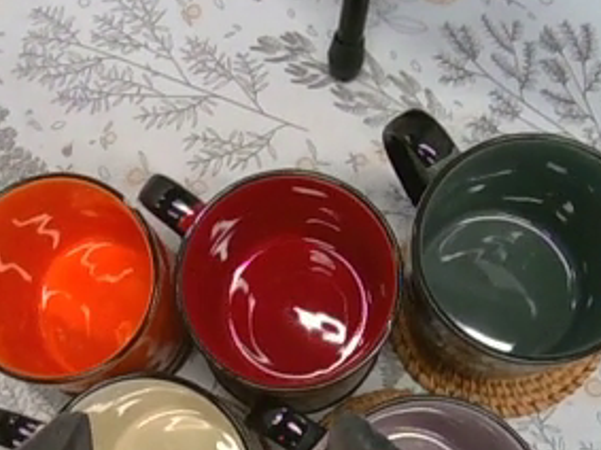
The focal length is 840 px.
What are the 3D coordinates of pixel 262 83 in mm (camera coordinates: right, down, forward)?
(-21, -73, 450)

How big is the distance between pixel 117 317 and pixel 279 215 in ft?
0.323

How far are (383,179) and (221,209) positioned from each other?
119 mm

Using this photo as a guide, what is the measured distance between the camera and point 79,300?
1.331 ft

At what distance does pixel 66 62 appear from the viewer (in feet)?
1.504

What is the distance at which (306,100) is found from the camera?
447 mm

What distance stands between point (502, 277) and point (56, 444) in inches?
12.28

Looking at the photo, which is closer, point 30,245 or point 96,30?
point 30,245

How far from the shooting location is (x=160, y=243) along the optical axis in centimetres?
33.5

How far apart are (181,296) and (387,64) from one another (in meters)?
0.191

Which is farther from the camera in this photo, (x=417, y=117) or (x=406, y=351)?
(x=406, y=351)

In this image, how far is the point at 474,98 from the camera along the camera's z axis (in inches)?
17.46

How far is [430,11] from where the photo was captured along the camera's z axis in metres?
0.458

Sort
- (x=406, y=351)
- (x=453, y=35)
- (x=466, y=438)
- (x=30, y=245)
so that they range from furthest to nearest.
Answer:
(x=453, y=35) → (x=406, y=351) → (x=30, y=245) → (x=466, y=438)

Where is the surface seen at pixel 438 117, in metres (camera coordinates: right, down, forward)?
(0.069, -0.053, 0.442)

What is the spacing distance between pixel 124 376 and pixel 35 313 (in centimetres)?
10.1

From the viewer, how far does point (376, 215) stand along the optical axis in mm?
330

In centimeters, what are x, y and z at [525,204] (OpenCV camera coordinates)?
(10.0, -0.8, 38.9)

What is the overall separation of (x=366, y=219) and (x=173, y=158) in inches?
5.62

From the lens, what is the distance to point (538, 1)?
18.01 inches

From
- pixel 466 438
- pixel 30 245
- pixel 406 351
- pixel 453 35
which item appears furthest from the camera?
pixel 453 35

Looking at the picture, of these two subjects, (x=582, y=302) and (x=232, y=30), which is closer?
(x=582, y=302)

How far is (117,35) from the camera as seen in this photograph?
18.17 inches
